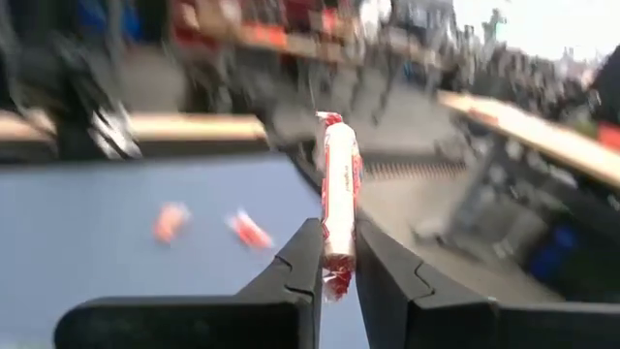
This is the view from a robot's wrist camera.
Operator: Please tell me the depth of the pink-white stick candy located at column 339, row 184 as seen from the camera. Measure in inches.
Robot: about 4.5 in
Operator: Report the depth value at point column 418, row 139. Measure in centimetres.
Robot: about 385.1 cm
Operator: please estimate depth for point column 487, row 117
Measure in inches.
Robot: about 64.4 in
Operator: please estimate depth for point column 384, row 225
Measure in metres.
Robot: about 2.045 m
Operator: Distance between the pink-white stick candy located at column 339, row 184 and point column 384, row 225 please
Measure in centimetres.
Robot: about 200.9 cm
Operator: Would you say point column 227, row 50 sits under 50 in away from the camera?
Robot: nope
